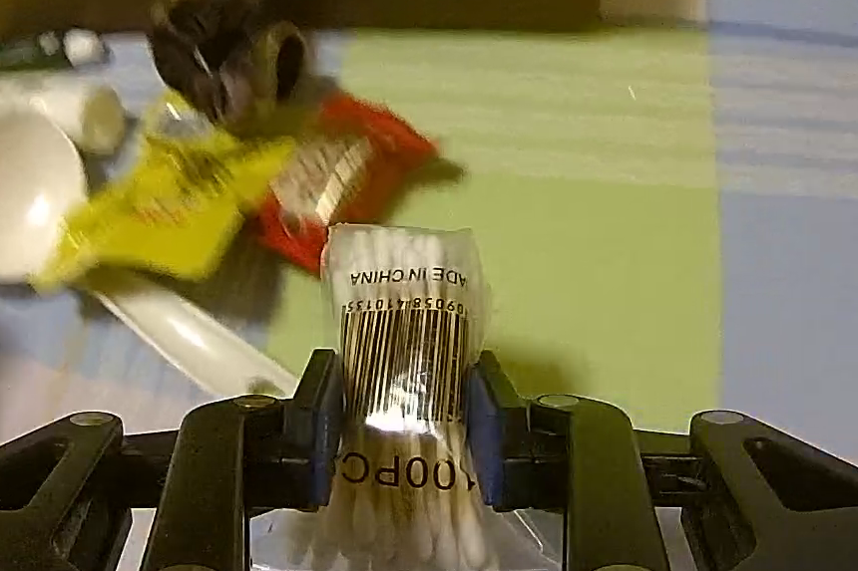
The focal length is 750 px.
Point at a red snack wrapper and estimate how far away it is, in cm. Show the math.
Pixel: (346, 168)
Edges: (283, 254), (391, 112)
Apparent span = √((391 − 283)² + (254 − 112)²) = 178 px
Real span ≈ 6.0 cm
Distance from the camera = focal length × real span ÷ apparent span = 750 × 6.0 ÷ 178 = 25.3 cm
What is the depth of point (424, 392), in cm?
12.5
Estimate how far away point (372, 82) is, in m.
0.29
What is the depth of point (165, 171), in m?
0.26
